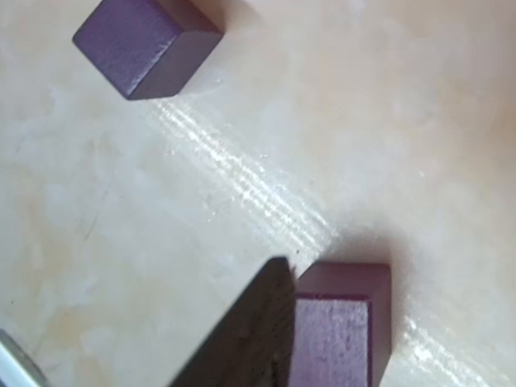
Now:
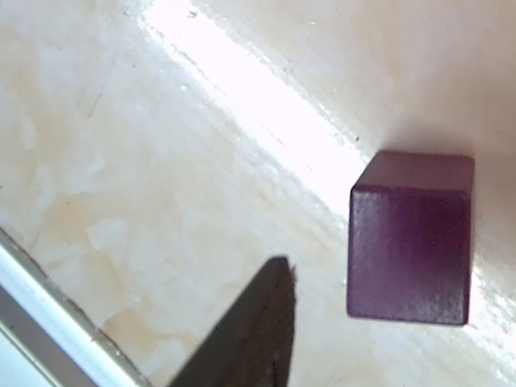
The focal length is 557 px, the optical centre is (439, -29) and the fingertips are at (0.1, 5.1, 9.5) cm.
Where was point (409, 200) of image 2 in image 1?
[338, 303]
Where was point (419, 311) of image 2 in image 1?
out of view
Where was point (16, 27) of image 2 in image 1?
[31, 167]
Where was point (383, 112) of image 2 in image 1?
[318, 228]
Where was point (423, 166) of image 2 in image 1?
[350, 274]
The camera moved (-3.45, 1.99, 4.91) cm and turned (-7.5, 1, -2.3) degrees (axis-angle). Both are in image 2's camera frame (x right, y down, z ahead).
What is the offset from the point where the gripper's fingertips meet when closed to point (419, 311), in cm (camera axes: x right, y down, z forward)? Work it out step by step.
Same point in image 1: out of view, so can't triangulate
Estimated depth ≈ 13.1 cm
Right of the camera ≈ -0.5 cm
Down from the camera ≈ 7.5 cm
From the fingertips = (right, down, depth) - fingertips = (-0.5, 7.5, 13.1) - (0.1, 5.1, 9.5) = (-0.6, 2.4, 3.6) cm
Between the fingers? no
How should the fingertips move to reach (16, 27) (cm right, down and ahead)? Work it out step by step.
Same point in image 1: (31, 167)
Lens distortion: small, but non-square pixels can throw off triangulation
Estimated depth ≈ 17.3 cm
Right of the camera ≈ -13.2 cm
Down from the camera ≈ 1.6 cm
From the fingertips = (right, down, depth) - fingertips = (-13.2, 1.6, 17.3) - (0.1, 5.1, 9.5) = (-13.3, -3.5, 7.8) cm
Between the fingers? no
